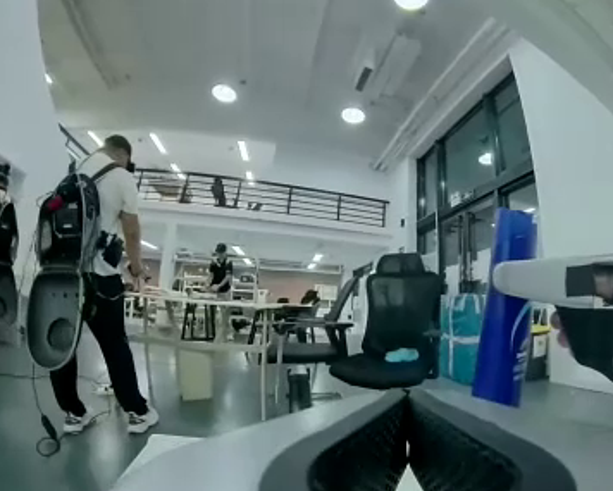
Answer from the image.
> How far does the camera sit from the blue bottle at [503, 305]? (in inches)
5.9 inches
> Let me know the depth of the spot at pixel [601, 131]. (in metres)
1.297 metres
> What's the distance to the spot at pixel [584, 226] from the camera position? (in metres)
1.497 metres
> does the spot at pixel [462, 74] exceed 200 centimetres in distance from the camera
Yes
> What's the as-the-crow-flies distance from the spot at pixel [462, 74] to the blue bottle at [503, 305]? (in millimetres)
5062 millimetres
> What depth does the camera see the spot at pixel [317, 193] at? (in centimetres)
644.0 centimetres
